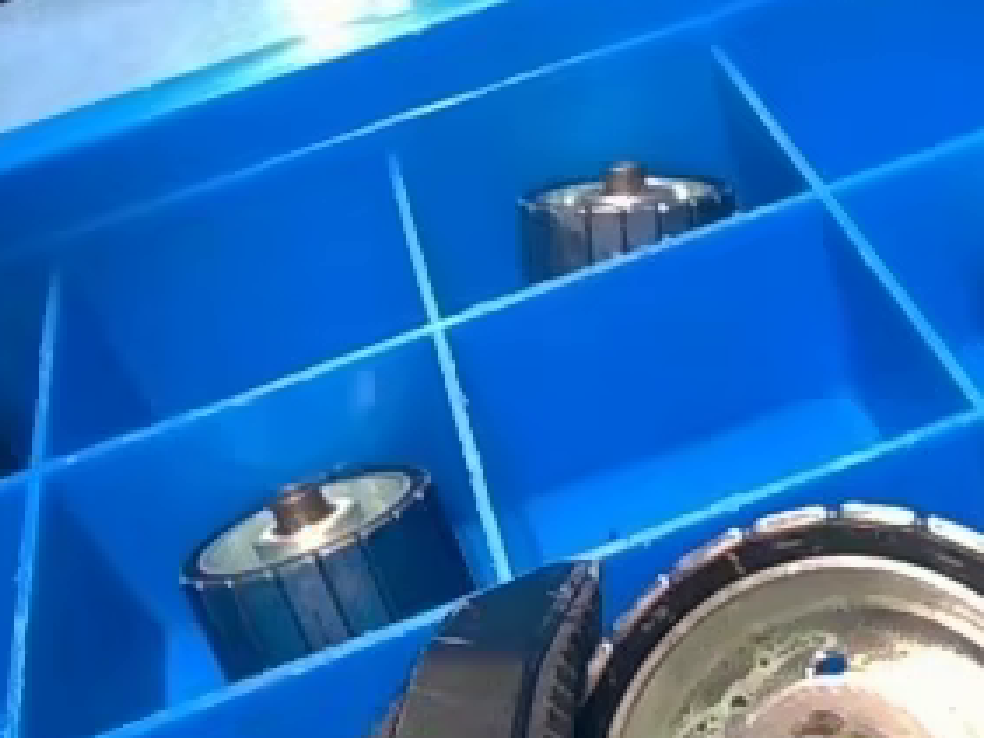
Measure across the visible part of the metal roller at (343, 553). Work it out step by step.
True size: about 3.2 cm
Edge pixels: (194, 611), (442, 515)
Apparent size = sqrt((442 - 194)^2 + (611 - 515)^2) = 266 px
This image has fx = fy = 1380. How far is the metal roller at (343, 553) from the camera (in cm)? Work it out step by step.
Distance from the camera = focal length * true size / apparent size = 1380 * 3.2 / 266 = 16.6 cm
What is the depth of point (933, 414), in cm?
16.8
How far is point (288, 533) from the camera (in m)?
0.173
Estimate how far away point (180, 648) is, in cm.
19.2
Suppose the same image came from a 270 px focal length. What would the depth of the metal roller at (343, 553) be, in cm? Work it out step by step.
Distance from the camera = focal length * true size / apparent size = 270 * 3.2 / 266 = 3.2 cm
